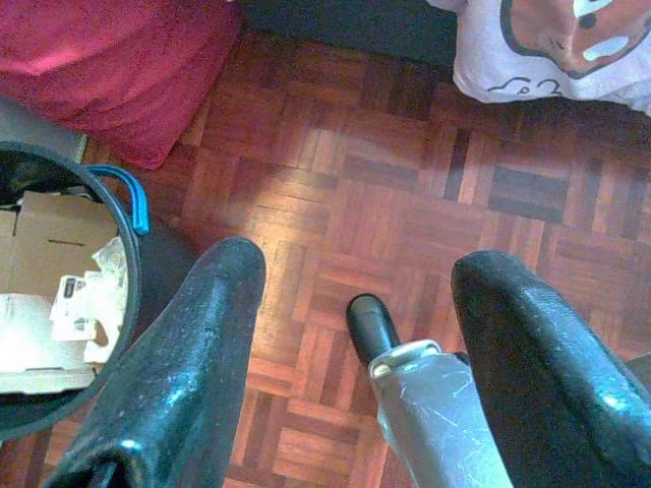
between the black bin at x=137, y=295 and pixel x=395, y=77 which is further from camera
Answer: The farther one is pixel x=395, y=77.
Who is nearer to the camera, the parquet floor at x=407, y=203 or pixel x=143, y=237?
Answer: Closer: pixel x=143, y=237
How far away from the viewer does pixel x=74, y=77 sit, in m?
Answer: 0.462 m from the camera.
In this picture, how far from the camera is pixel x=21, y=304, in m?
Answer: 0.508 m.
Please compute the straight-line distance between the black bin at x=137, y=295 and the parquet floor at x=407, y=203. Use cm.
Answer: roughly 44.0 cm
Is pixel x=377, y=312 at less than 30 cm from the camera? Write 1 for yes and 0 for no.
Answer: 0
